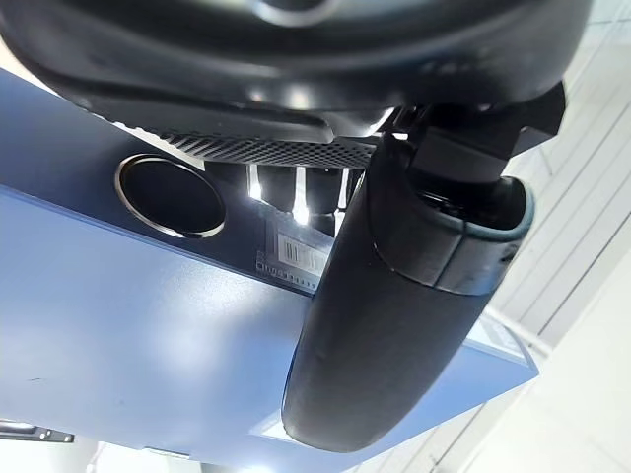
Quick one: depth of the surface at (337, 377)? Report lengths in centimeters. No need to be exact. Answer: 7 centimeters.
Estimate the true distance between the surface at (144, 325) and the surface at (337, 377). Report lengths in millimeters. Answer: 71 millimeters.
